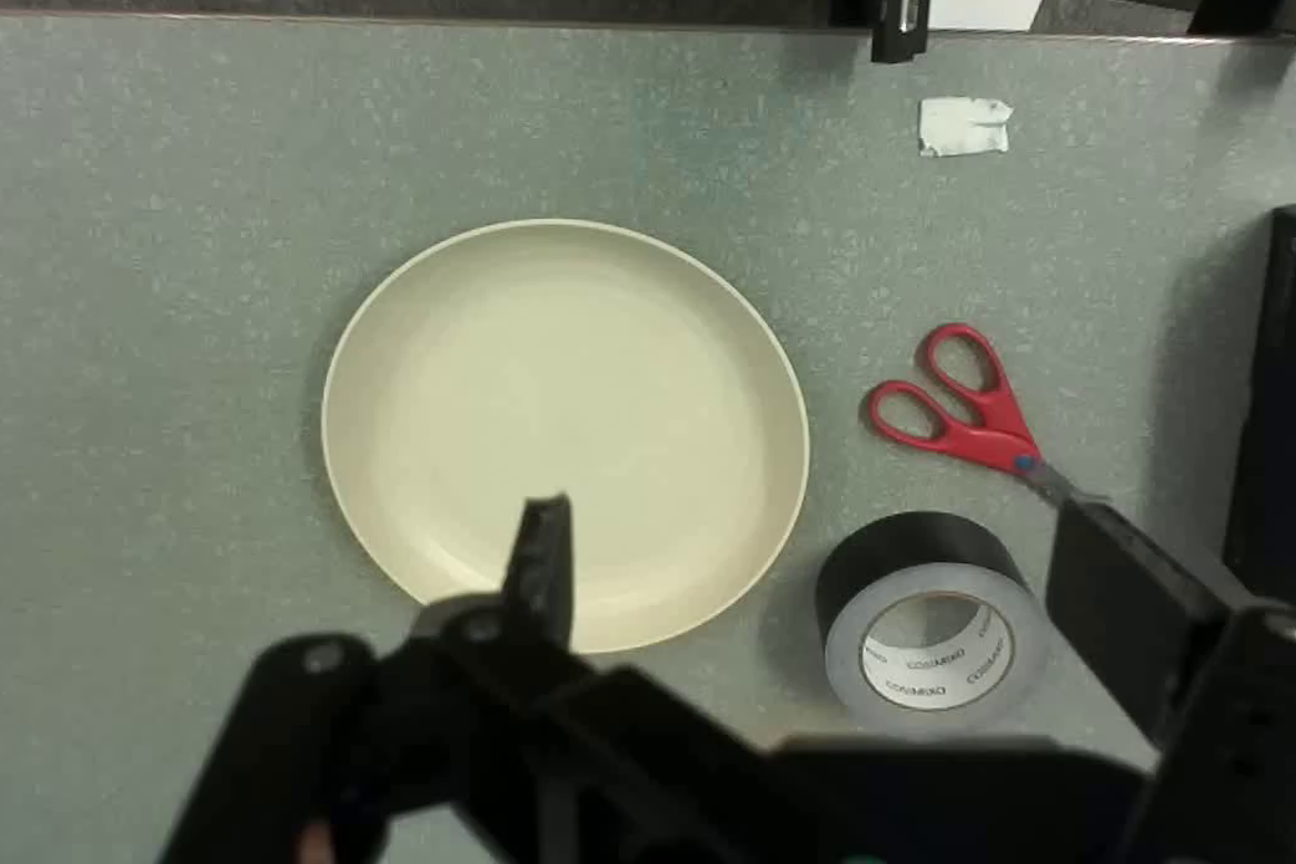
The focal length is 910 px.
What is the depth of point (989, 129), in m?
0.423
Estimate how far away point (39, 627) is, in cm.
59.3
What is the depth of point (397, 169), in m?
0.447
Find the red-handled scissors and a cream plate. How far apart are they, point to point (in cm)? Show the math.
Red-handled scissors: at (989, 439), depth ≈ 48.1 cm
Cream plate: at (567, 405), depth ≈ 49.5 cm
Gap in the image plane ≈ 22.5 cm
Depth gap = 49.5 − 48.1 = 1.4 cm
Total distance = √(gap in the image plane² + depth gap²) = √(22.5² + 1.4²) = 22.5 cm
